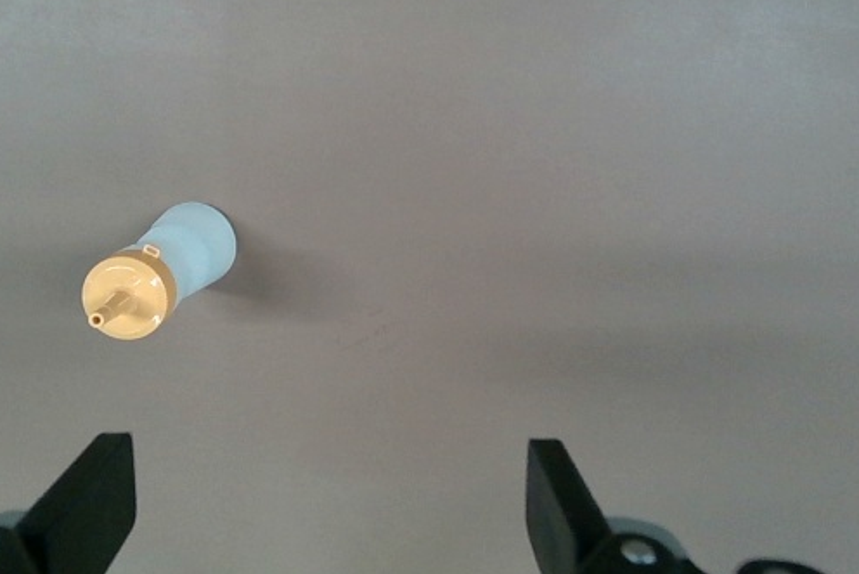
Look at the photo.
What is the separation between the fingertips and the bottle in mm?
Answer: Approximately 271mm
